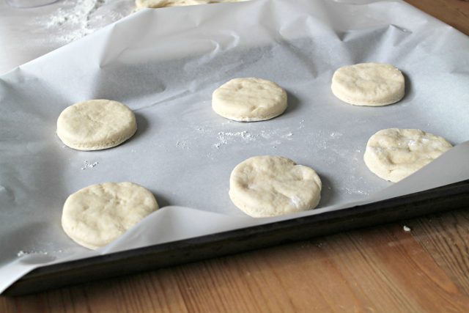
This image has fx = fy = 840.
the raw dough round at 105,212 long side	7.2 centimetres
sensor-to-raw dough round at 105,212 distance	63.1 centimetres
